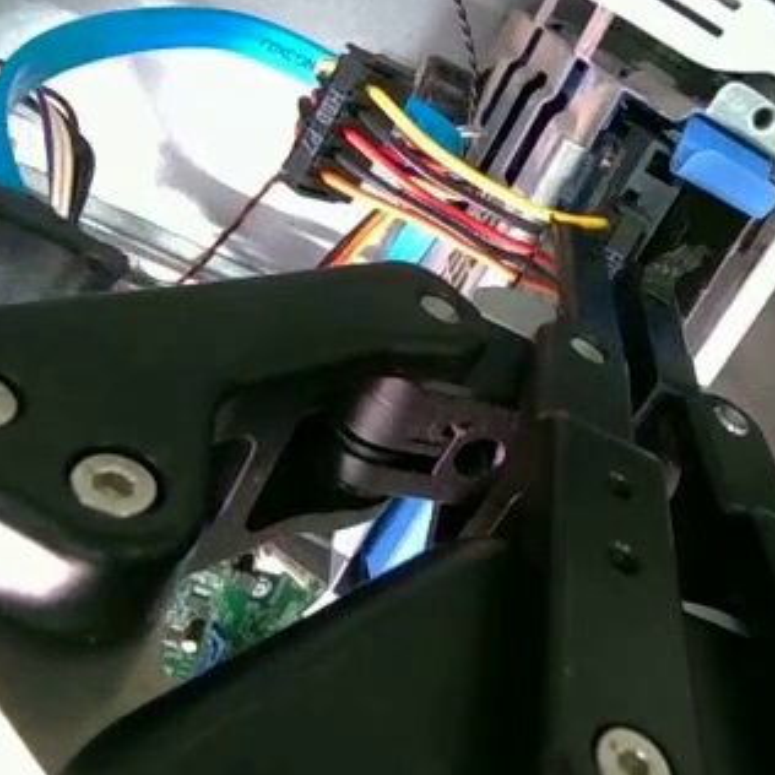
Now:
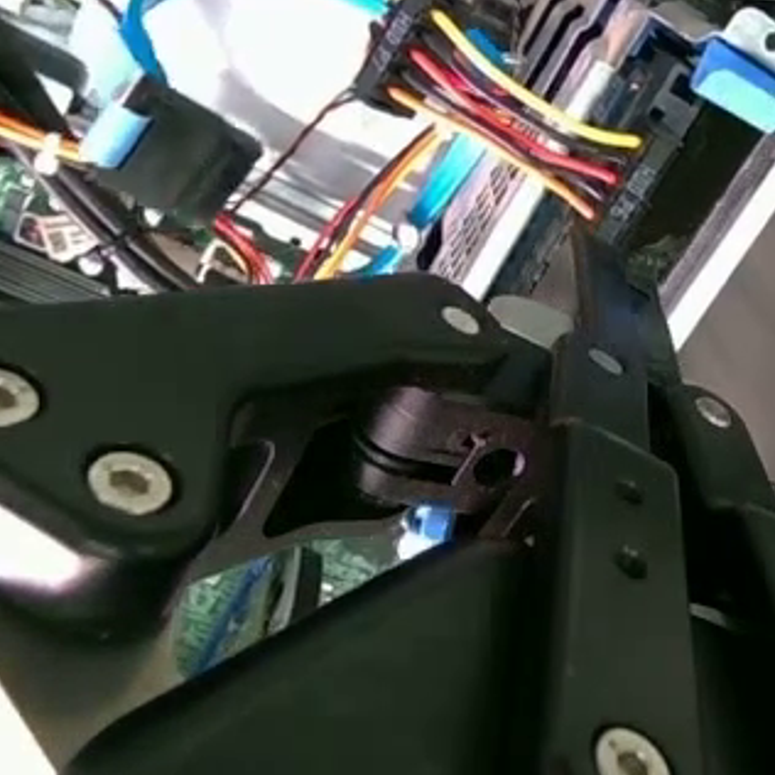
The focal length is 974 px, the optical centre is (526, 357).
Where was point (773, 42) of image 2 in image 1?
[762, 119]
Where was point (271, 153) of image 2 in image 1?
[212, 229]
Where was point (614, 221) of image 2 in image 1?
hidden
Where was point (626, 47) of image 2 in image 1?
[597, 125]
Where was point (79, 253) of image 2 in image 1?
hidden
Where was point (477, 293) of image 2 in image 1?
hidden
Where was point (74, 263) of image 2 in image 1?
out of view
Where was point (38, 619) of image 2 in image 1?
on the gripper
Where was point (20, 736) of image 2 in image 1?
on the gripper
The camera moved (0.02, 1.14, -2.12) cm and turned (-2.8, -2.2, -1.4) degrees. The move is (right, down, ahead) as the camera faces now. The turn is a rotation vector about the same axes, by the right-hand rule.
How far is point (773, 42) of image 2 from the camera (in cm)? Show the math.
Same point in image 1: (762, 119)
Lens distortion: small
With the camera's turn undone = (762, 119) rotated by (2.8, 2.2, 1.4) degrees = (812, 72)
Shift in x = 812 − 773 = 39 px
Pixels from centre = 812 − 526 = 286 px
Depth = (focal length × move right − pixels from centre × move ahead) ÷ shift = (974 × 0.02 − 286 × (-2.12)) ÷ 39 = (19.48 − (-606.32)) ÷ 39 = 625.8 ÷ 39 = 16.0 cm
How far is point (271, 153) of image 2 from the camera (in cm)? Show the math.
Same point in image 1: (212, 229)
Lens distortion: small
With the camera's turn undone = (212, 229) rotated by (2.8, 2.2, 1.4) degrees = (254, 175)
Shift in y = 175 − 153 = 22 px
Pixels from centre = 175 − 357 = -182 px
Depth = (focal length × move down − pixels from centre × move ahead) ÷ shift = (974 × 1.14 − (-182) × (-2.12)) ÷ 22 = (1110.36 − 385.84) ÷ 22 = 724.52 ÷ 22 = 32.9 cm
